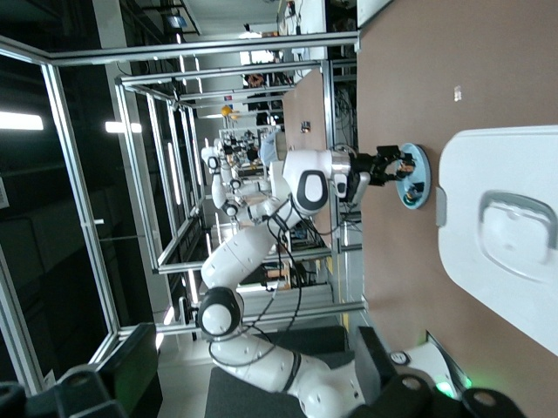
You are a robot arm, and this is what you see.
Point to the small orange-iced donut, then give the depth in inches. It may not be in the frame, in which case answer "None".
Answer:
None
